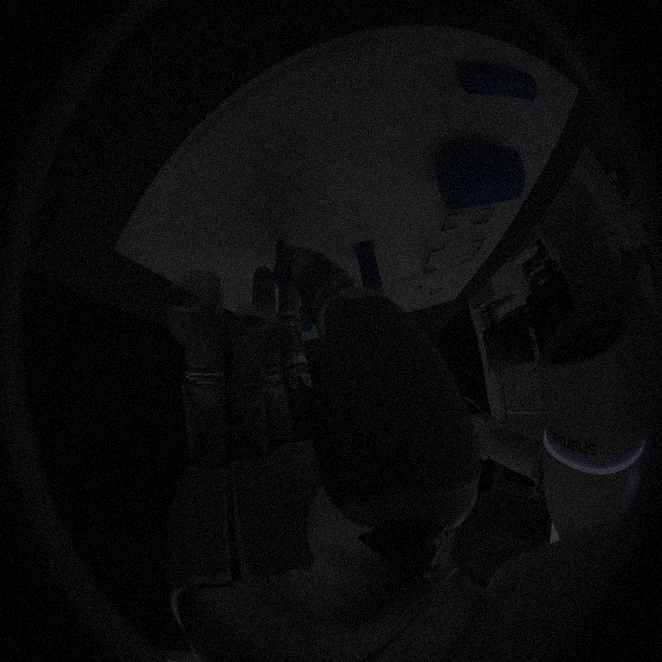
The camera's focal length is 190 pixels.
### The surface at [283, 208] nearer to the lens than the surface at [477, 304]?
yes

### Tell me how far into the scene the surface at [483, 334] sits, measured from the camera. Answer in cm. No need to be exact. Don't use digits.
one hundred forty-two centimetres

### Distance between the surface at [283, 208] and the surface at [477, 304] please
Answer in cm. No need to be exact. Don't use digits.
one hundred seventy-four centimetres

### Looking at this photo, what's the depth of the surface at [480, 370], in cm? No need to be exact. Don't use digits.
one hundred nine centimetres

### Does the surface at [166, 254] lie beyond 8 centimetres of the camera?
yes

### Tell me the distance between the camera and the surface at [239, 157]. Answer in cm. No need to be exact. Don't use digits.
seven centimetres

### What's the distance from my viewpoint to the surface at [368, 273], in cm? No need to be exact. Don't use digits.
fourteen centimetres

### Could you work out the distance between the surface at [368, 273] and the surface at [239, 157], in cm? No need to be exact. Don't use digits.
eleven centimetres

